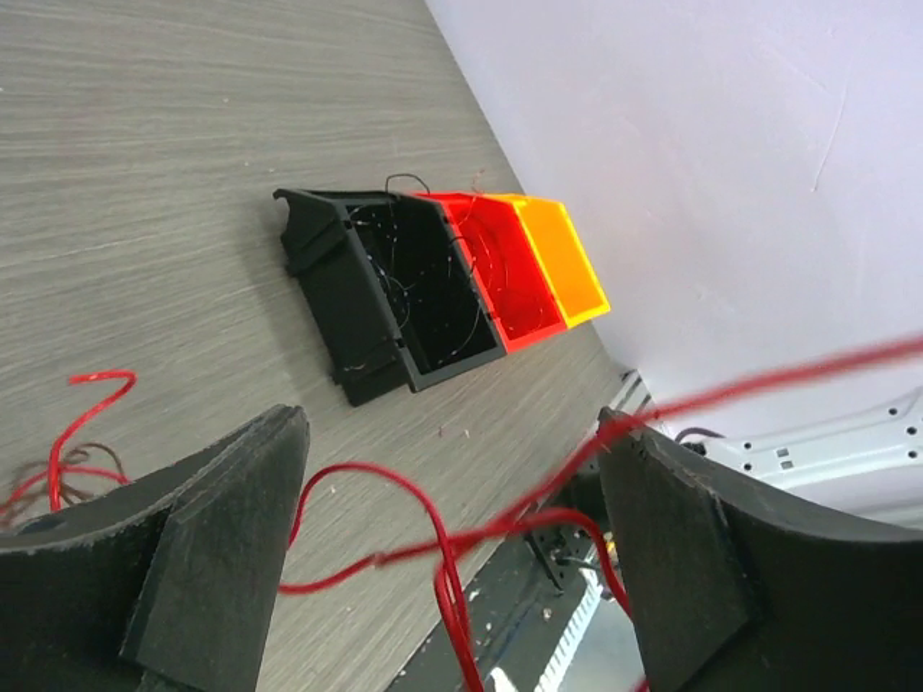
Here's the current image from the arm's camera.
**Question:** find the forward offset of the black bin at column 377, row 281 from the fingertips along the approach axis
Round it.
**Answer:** 8 inches

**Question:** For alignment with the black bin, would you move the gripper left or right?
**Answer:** left

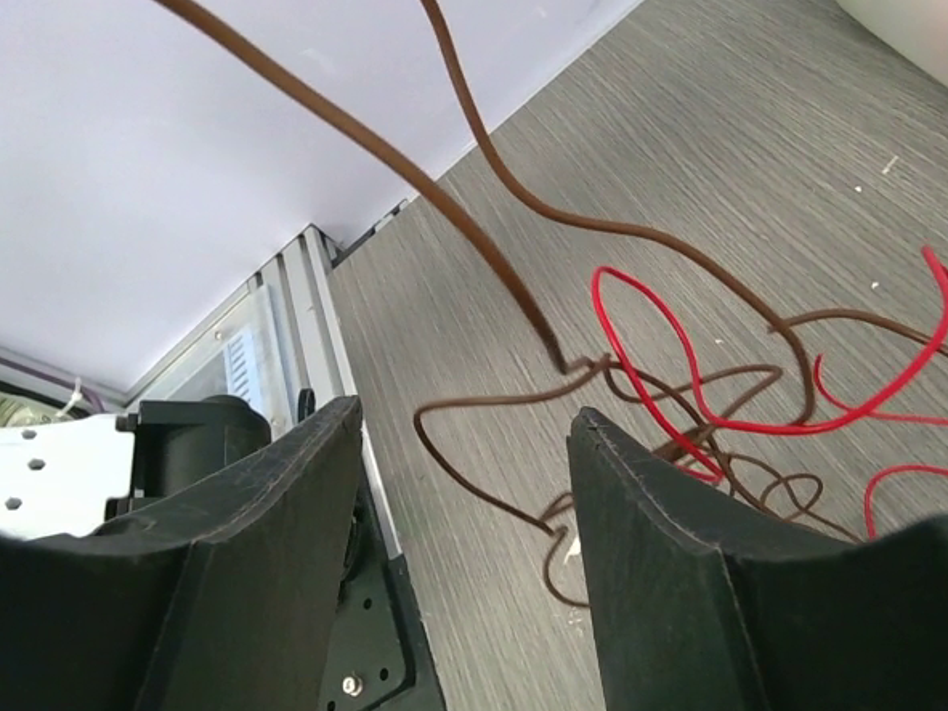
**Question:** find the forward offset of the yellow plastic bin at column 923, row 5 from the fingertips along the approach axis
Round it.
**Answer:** 8 inches

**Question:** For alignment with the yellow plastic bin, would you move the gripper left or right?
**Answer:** right

